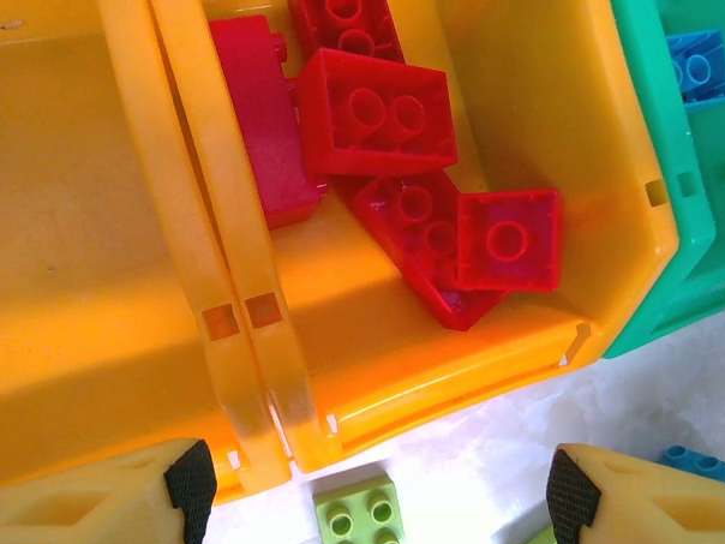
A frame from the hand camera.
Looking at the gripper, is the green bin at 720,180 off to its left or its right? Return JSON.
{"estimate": "right"}
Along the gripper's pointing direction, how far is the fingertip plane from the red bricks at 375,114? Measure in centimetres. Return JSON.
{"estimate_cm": 8.9}
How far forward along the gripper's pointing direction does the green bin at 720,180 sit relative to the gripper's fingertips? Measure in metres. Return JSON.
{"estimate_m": 0.162}
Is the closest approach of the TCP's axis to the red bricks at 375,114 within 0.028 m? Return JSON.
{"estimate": false}
